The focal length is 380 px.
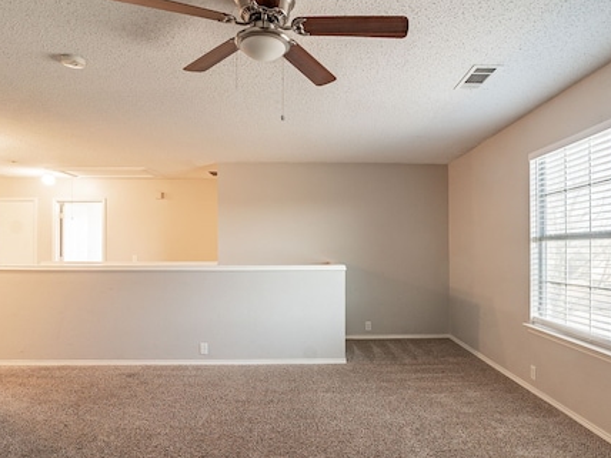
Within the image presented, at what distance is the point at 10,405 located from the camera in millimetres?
3279

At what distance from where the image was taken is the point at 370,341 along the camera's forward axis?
5107mm

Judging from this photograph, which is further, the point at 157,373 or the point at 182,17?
the point at 157,373

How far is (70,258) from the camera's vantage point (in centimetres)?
736

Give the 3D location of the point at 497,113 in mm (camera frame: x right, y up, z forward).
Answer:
(1719, 1020, 3317)

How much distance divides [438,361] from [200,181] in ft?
16.8

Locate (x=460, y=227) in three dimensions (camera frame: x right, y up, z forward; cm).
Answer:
(205, 1, 485)

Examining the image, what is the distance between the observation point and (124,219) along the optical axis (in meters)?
7.22

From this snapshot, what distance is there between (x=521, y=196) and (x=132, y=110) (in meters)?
3.55

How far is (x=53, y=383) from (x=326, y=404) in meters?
2.63

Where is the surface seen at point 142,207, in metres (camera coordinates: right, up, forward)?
(-2.82, 0.34, 7.21)

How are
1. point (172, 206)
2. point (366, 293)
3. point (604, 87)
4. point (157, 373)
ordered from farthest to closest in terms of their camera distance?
point (172, 206) → point (366, 293) → point (157, 373) → point (604, 87)

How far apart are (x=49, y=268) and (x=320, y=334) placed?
9.91 ft

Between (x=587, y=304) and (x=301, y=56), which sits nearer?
(x=301, y=56)

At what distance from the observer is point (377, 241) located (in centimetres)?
541

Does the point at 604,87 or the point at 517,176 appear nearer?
the point at 604,87

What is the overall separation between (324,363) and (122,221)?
15.9ft

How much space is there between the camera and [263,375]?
12.5ft

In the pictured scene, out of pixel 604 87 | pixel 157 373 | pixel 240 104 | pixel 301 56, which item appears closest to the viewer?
pixel 301 56

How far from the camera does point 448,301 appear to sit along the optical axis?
5.21 metres

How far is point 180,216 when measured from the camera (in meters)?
7.16

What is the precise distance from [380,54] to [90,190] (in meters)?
6.44

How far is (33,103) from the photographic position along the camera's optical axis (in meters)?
3.54
